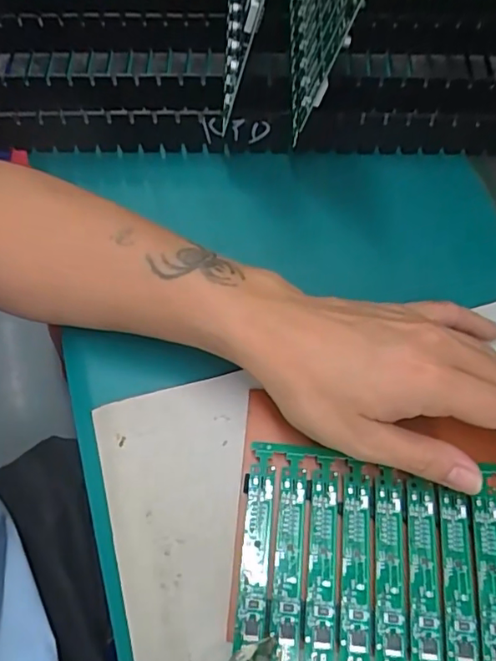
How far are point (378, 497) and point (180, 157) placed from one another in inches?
10.55

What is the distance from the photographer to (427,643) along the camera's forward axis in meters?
0.248

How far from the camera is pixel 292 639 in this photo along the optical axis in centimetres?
24.9

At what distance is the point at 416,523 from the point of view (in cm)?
27.5

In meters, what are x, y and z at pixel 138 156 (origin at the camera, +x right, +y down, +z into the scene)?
(-0.079, -0.124, 0.395)

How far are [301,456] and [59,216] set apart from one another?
184 mm

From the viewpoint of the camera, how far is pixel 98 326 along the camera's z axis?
315 millimetres

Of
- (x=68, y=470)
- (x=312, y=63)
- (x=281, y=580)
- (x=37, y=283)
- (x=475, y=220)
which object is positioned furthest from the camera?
(x=68, y=470)

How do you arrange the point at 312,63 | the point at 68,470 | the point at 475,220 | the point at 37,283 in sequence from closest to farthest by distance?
the point at 37,283
the point at 312,63
the point at 475,220
the point at 68,470

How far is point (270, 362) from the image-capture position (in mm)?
266

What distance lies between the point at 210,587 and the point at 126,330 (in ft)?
0.480

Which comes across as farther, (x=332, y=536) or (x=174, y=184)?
(x=174, y=184)

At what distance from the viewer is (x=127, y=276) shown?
0.283 m

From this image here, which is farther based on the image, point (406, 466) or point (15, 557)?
point (15, 557)

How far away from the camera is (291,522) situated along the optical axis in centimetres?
27.4

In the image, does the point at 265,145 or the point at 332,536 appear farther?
the point at 265,145

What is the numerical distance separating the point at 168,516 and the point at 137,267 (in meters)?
0.133

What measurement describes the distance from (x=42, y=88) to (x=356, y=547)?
0.363 meters

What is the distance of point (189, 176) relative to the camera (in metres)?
0.399

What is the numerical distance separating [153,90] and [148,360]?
19.5 centimetres

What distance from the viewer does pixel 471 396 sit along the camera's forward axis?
0.253 metres

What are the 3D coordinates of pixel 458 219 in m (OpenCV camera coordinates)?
(0.152, -0.079, 0.392)

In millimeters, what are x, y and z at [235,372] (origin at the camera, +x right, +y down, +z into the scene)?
(-8, 25, 320)
